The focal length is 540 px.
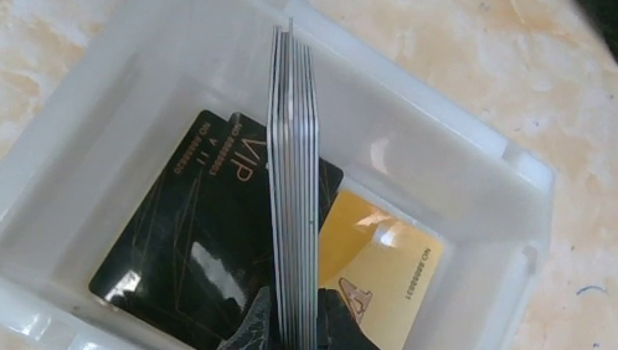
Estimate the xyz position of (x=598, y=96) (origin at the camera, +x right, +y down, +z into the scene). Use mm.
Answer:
(158, -43, 293)

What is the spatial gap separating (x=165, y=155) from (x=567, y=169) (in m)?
0.200

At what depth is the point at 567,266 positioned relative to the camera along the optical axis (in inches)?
10.34

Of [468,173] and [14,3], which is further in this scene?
[14,3]

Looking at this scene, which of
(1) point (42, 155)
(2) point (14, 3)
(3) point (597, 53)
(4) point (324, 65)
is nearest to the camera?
(1) point (42, 155)

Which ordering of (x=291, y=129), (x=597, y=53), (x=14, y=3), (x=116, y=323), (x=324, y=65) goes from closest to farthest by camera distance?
1. (x=291, y=129)
2. (x=324, y=65)
3. (x=116, y=323)
4. (x=14, y=3)
5. (x=597, y=53)

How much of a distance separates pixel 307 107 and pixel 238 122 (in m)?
0.131

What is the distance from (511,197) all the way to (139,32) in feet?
0.431

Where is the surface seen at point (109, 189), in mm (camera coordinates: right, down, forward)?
(-79, 6, 215)

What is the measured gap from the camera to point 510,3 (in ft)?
0.954

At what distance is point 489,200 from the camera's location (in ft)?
0.641

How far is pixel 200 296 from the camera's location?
0.206 metres

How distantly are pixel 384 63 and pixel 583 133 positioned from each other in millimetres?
169

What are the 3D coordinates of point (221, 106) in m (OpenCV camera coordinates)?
(-0.037, -0.029, 0.234)

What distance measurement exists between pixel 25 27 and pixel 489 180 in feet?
0.621

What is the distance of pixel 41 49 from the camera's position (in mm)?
222

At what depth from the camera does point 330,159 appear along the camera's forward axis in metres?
0.240

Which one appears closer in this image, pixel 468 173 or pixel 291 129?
pixel 291 129

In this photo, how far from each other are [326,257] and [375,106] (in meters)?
0.073

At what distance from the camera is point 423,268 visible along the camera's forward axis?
0.761 feet

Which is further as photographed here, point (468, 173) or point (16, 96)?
point (16, 96)

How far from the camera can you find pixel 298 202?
10.0cm

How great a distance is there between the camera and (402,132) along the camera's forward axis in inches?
7.25
